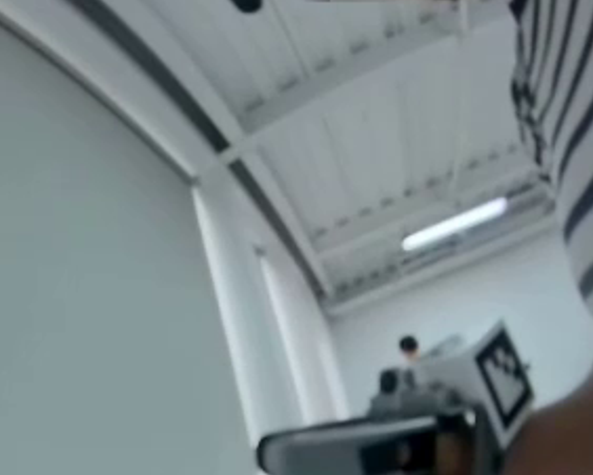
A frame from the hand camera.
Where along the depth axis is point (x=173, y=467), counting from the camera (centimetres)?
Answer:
60.5
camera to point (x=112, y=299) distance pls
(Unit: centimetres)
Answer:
69.5
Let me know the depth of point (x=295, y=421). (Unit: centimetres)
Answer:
118.8
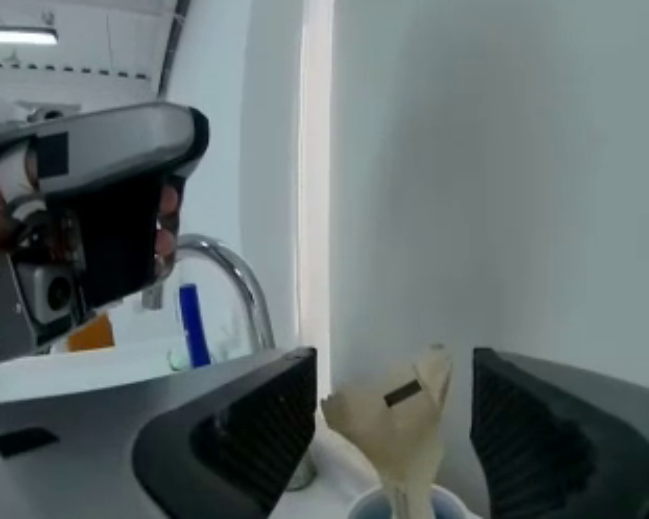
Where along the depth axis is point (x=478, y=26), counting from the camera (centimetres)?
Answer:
28.4
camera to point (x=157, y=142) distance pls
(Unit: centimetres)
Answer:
13.6
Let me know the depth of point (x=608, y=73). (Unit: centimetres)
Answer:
18.2
